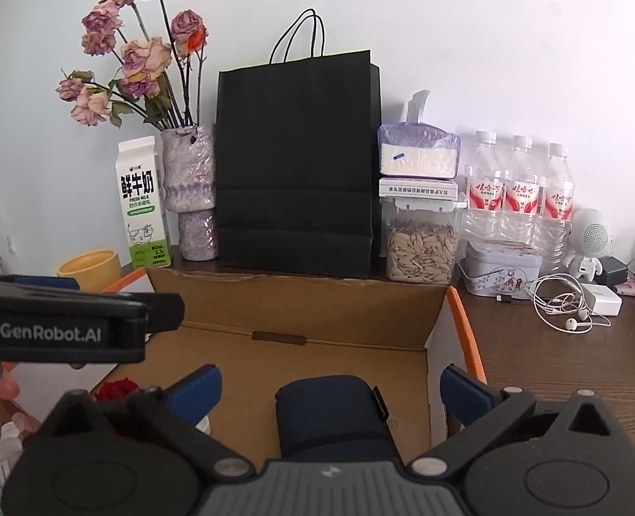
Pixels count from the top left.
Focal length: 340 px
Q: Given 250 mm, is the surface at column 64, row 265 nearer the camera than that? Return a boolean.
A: false
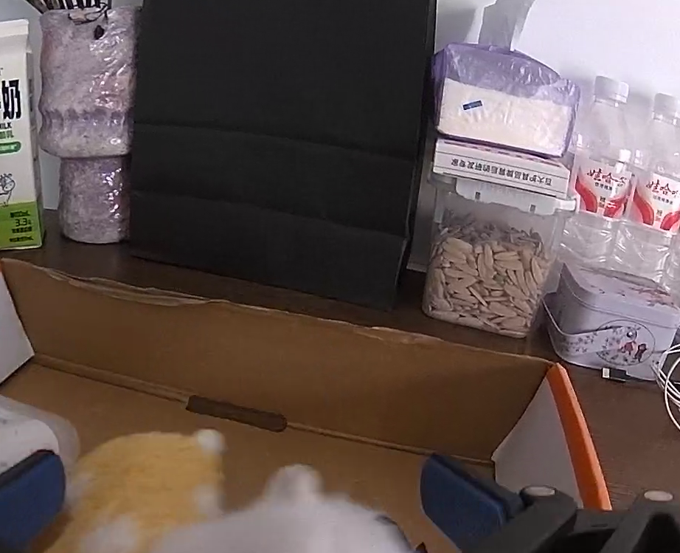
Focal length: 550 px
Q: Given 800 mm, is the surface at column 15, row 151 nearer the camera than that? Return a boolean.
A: true
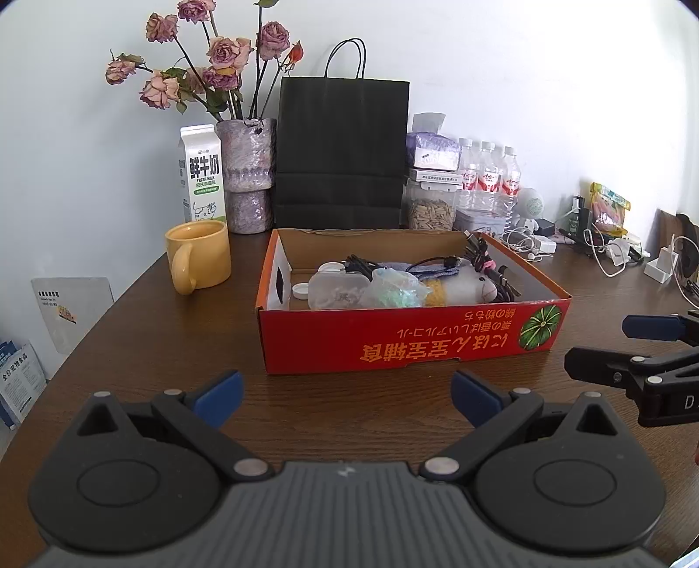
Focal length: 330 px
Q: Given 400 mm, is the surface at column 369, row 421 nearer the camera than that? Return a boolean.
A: true
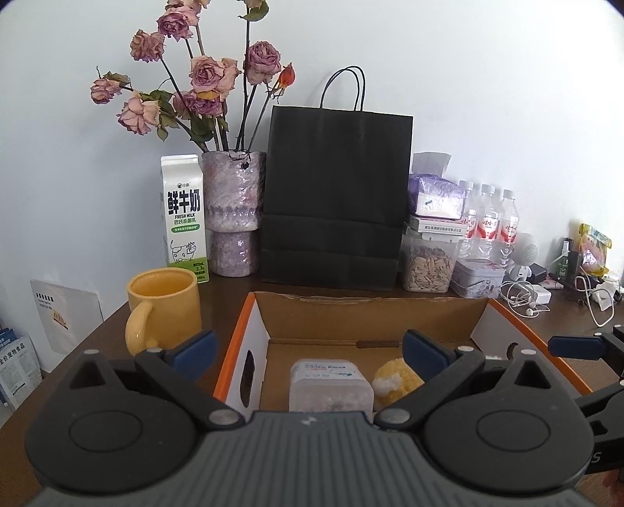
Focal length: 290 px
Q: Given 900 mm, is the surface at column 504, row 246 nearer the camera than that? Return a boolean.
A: true
